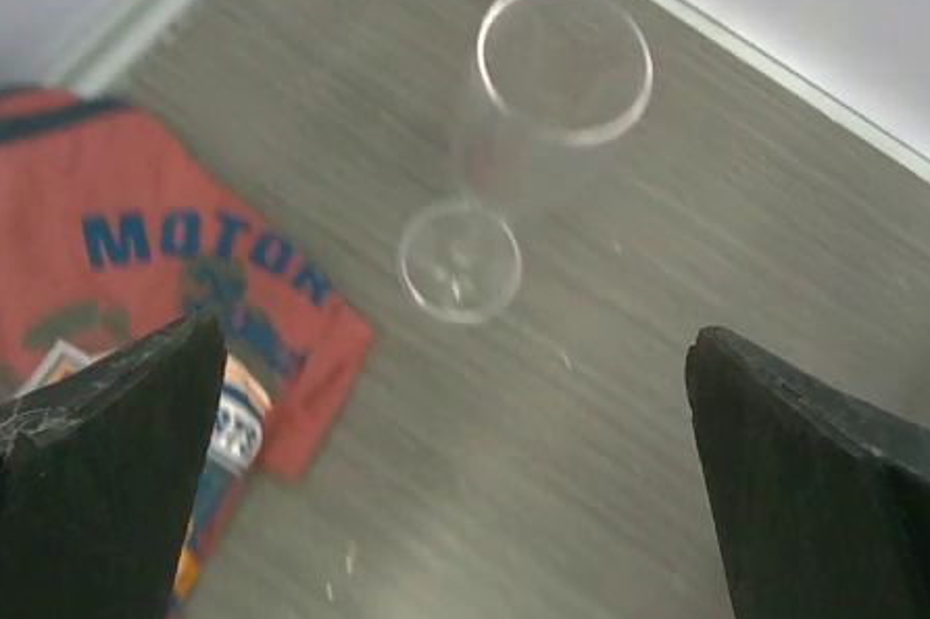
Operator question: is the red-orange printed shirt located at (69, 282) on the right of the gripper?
No.
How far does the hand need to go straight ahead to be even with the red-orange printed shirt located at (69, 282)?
~139 millimeters.
